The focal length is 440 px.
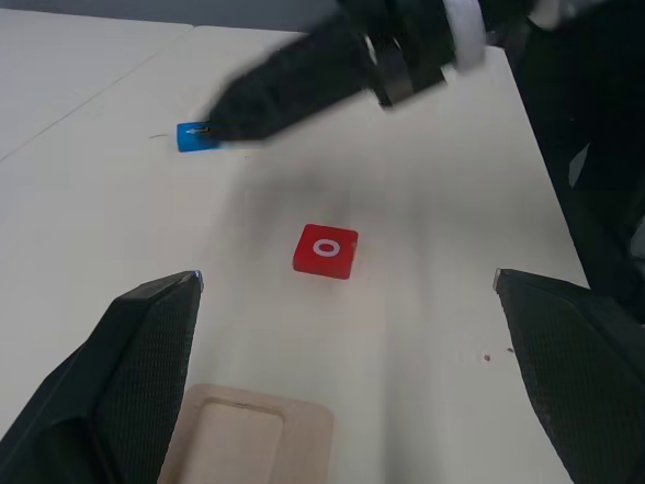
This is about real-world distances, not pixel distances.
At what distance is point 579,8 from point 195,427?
0.755 feet

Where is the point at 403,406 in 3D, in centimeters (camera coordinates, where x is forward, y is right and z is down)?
(19.9, 3.7, 7.7)

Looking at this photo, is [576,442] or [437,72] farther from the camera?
[437,72]

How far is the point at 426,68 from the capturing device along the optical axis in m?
0.170

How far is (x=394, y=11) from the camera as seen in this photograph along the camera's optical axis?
0.521 feet

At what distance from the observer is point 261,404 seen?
19.3 centimetres

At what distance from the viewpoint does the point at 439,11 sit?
0.500 feet

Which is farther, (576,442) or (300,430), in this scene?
(300,430)

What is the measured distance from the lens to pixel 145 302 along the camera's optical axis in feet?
0.248

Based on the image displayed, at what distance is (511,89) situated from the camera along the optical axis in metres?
0.564

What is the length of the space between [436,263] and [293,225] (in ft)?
0.322

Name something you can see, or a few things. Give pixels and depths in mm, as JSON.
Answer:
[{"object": "wooden tray", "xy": [244, 446], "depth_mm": 179}]

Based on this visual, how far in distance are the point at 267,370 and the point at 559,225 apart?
9.34 inches

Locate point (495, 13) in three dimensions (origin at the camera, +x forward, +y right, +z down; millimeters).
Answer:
(165, 66, -88)

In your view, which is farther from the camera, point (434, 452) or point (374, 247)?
point (374, 247)

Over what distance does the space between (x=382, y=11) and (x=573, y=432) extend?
150mm

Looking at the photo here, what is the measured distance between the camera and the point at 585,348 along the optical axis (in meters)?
0.072

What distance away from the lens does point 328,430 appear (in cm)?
18.8
